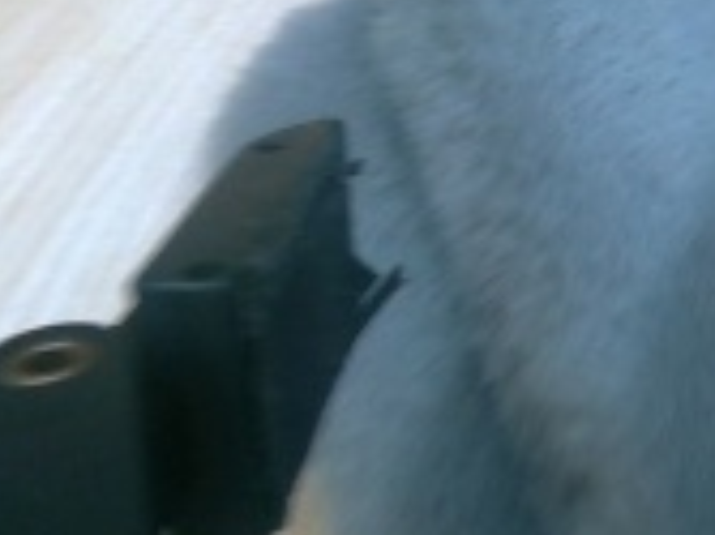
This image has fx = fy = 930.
Depth reading at the surface at (x=199, y=121)?
about 19.8 centimeters
Depth reading at the mitten located at (x=588, y=314)?
about 15.1 centimeters
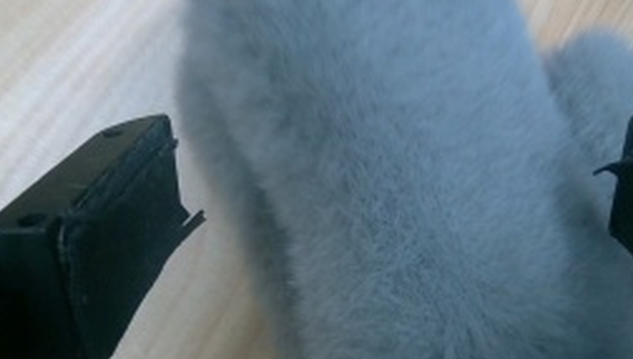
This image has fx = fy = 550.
Depth reading at the surface at (x=267, y=264)?
about 14.6 centimeters
Depth reading at the surface at (x=16, y=1)?
about 16.8 centimeters
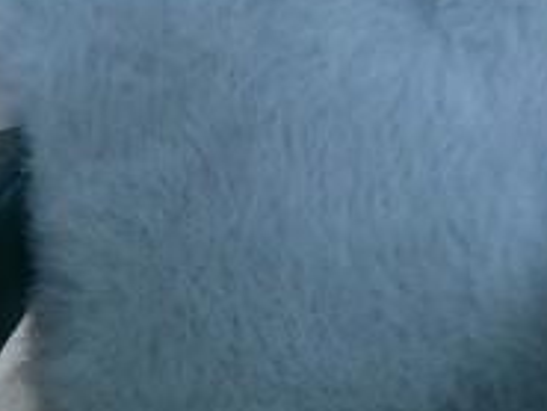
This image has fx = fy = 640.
Depth reading at the surface at (x=208, y=16)?
about 10.2 centimeters
Depth reading at the surface at (x=1, y=409)?
about 10.2 centimeters
